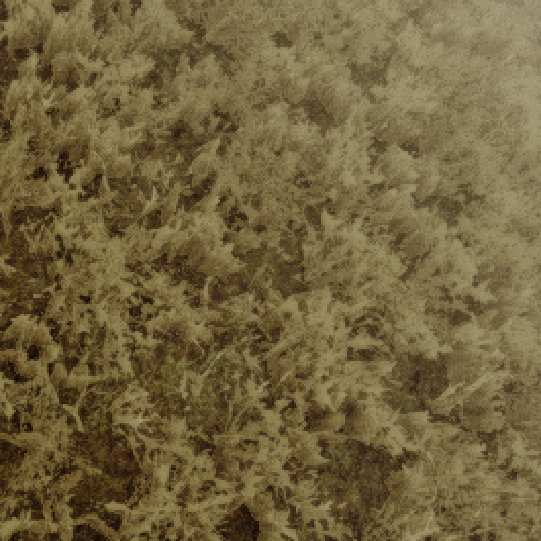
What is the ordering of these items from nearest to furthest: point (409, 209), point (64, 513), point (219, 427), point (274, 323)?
point (64, 513)
point (219, 427)
point (274, 323)
point (409, 209)

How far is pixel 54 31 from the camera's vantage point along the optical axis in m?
3.80

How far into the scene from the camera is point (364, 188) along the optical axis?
177 inches

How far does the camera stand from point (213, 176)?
431 centimetres

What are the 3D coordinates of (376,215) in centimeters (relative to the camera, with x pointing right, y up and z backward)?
(70, 40, -462)

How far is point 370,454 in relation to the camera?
4.13 metres

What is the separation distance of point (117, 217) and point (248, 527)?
182 cm

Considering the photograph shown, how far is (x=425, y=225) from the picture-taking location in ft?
15.9

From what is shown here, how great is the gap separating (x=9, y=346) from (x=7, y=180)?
33.6 inches

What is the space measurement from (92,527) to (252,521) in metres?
0.85

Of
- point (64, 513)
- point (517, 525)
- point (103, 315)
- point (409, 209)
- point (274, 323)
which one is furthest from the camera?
point (409, 209)

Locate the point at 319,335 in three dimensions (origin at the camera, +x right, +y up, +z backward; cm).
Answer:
(24, -33, -368)

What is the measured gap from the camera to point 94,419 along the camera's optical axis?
3391mm

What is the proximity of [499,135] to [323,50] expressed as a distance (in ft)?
5.42

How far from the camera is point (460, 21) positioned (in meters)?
5.96

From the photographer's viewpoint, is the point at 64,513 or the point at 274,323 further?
the point at 274,323

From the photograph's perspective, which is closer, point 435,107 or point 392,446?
point 392,446

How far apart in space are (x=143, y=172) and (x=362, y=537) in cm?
237

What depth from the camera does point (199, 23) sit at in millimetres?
4708

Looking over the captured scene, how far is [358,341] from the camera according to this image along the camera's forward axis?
147 inches

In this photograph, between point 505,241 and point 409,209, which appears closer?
point 505,241

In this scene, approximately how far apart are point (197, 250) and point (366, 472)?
159 centimetres

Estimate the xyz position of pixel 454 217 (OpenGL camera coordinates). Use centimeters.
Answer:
(139, 45, -533)
